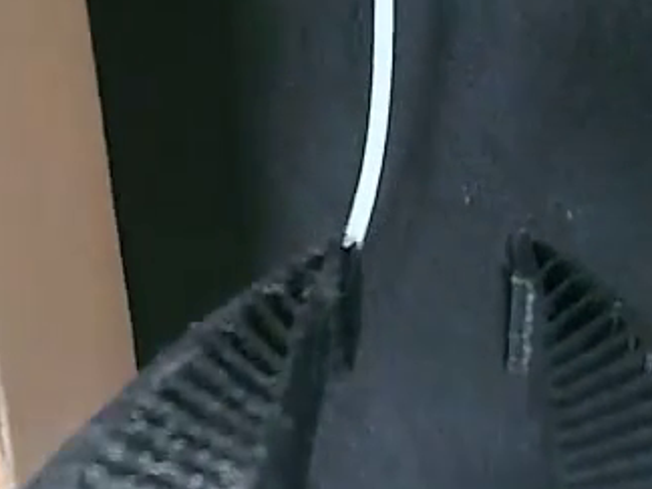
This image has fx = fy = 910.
The estimated depth of the thin white tube near x=379, y=91 from the camera is 16.6 cm.
The estimated depth of point x=268, y=17 from the camera is 16.7 cm.
The distance between the lens and point x=63, y=7 is 16.4 cm.
Measured from the camera, point x=137, y=226 is 18.1 cm away.
Looking through the camera, point x=492, y=5 is about 15.8 cm away.
Looking through the camera, point x=318, y=111 is about 16.9 cm away.
Seen from the camera, point x=294, y=9 lies at a depth of 16.6 cm.
